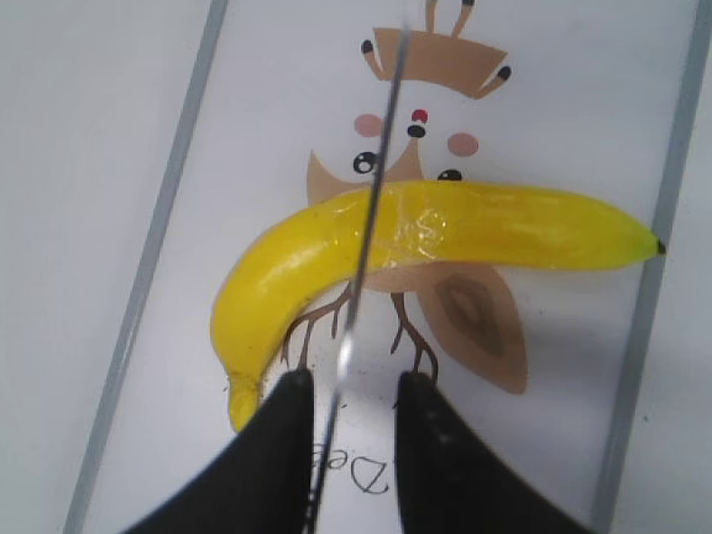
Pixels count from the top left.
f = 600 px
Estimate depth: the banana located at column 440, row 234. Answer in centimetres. 24.2 cm from the camera.
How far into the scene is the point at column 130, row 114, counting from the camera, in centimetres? 29.2 cm from the camera.
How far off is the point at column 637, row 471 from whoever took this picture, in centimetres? Its depth is about 26.0 cm.
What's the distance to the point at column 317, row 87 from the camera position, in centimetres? Close to 28.1 cm.
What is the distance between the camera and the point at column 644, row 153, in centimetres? Somewhere near 26.7 cm.
